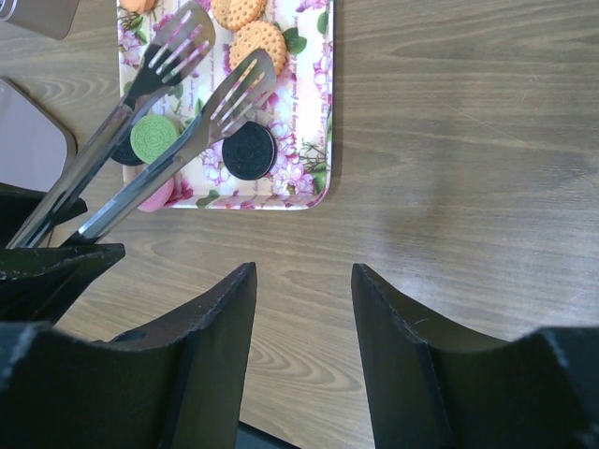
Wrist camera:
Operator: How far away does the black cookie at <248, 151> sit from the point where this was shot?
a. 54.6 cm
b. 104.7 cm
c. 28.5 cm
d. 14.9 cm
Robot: c
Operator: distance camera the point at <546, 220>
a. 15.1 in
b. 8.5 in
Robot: b
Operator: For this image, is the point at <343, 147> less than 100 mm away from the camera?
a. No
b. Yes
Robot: a
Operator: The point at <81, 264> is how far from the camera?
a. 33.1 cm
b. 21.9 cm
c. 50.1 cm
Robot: b
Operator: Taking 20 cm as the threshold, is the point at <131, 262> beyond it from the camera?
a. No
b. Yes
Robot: b
